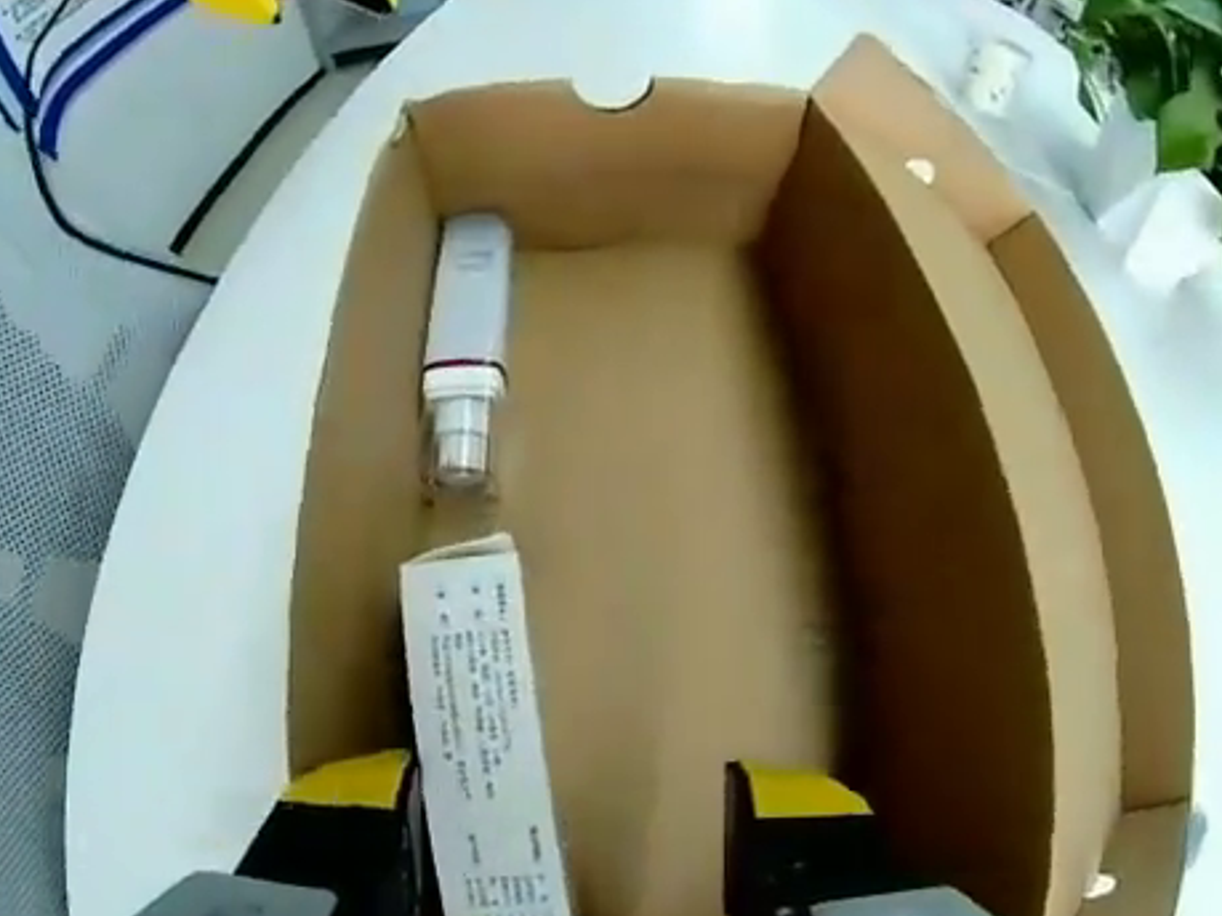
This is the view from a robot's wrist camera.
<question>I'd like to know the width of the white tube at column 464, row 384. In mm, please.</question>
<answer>About 27 mm</answer>
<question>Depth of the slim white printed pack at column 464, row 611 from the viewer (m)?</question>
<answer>About 0.118 m</answer>
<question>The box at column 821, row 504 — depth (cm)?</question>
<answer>About 19.3 cm</answer>
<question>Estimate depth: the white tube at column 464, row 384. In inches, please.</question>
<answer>About 7.1 in</answer>
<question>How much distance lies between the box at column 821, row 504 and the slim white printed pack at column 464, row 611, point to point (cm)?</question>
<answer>About 13.8 cm</answer>
